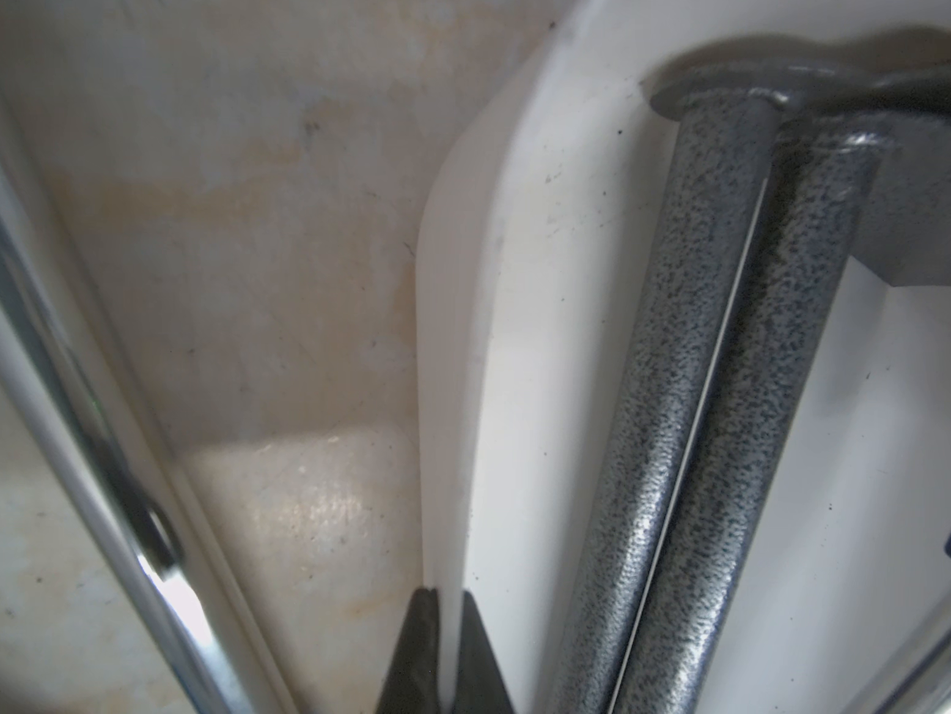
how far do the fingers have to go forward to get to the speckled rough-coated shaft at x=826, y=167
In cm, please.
about 3.5 centimetres

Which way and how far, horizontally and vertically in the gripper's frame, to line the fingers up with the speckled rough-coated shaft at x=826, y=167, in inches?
3.4 inches right, 3.3 inches up

